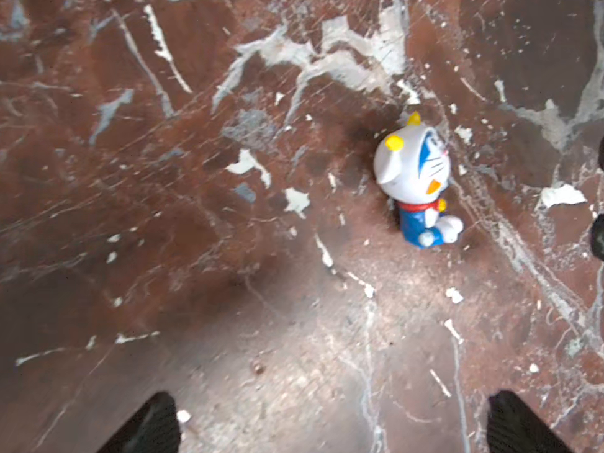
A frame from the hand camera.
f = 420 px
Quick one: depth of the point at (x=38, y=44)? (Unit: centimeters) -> Roughly 14.2 cm from the viewpoint.
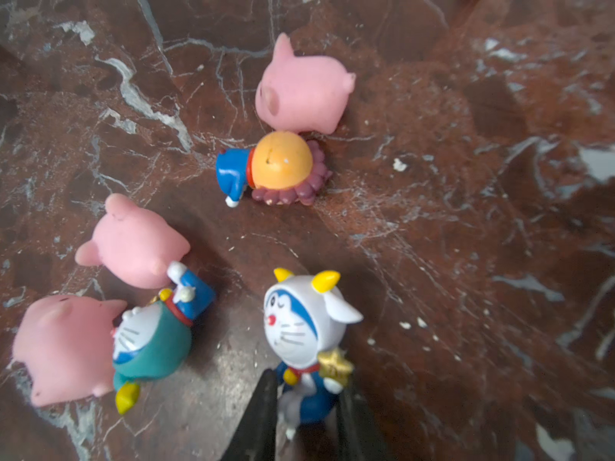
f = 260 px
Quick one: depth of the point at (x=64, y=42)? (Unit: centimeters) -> Roughly 20.7 cm from the viewpoint.
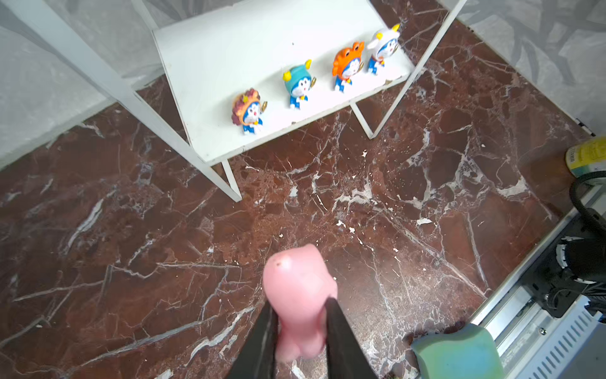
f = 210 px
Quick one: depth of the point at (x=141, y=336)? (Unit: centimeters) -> Roughly 33.6 cm from the viewpoint.
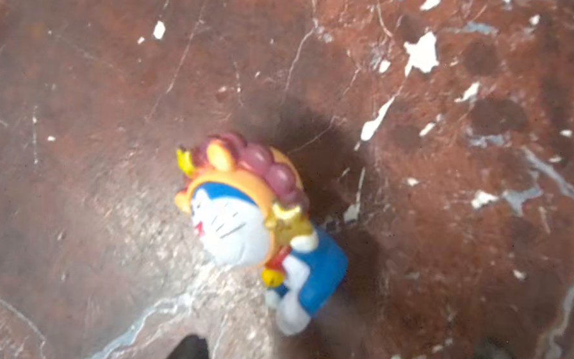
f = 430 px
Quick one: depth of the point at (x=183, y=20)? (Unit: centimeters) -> Roughly 13.7 cm from the viewpoint.
